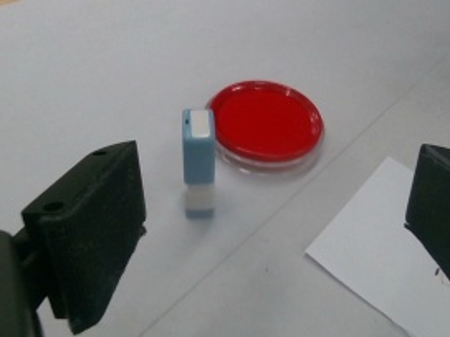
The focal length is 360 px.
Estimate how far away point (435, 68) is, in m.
0.329
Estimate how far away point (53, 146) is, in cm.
21.5
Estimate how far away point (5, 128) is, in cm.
21.8
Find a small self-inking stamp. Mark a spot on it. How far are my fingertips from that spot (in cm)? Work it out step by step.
Where the fingertips would meet: at (269, 182), depth ≈ 10.8 cm
Small self-inking stamp: at (197, 119), depth ≈ 16.0 cm
Forward = object depth - fingertip depth = 16.0 - 10.8 = 5.2 cm
Right of the fingertips ≈ -2.9 cm
Down from the fingertips ≈ -3.0 cm
Distance = √(forward² + right² + down²) = √(5.2² + (-2.9)² + (-3.0)²) = 6.7 cm
